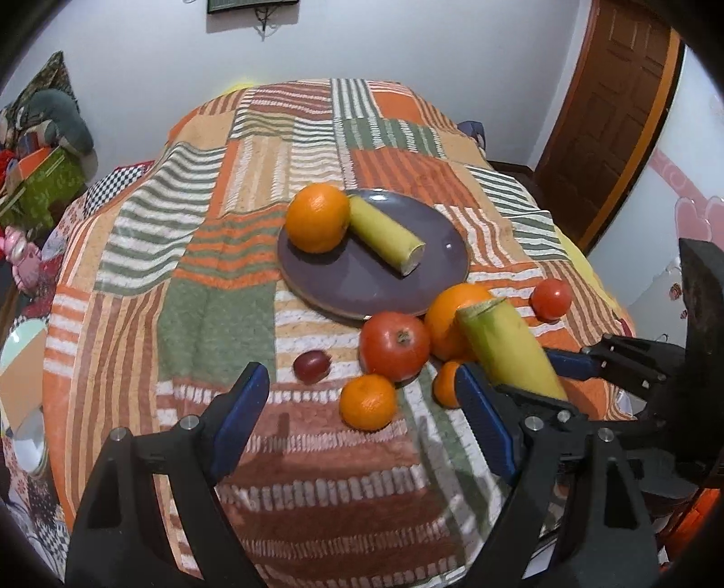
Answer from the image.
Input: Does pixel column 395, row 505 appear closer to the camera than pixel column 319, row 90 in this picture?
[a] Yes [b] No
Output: a
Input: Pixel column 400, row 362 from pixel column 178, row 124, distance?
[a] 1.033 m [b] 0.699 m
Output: b
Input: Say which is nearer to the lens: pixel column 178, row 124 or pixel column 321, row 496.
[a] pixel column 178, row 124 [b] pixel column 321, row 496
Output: b
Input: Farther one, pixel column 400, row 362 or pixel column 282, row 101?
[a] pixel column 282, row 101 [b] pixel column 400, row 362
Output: a
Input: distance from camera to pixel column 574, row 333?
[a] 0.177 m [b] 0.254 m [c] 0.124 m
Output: b
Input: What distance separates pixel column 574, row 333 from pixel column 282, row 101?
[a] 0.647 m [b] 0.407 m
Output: a
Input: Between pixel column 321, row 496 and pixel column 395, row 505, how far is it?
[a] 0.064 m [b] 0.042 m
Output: b
